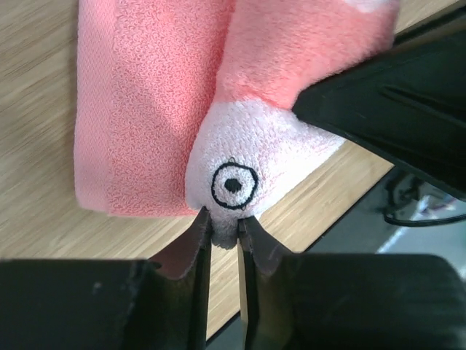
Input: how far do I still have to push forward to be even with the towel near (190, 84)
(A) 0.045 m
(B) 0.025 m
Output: A
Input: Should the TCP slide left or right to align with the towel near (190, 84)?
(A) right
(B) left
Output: B
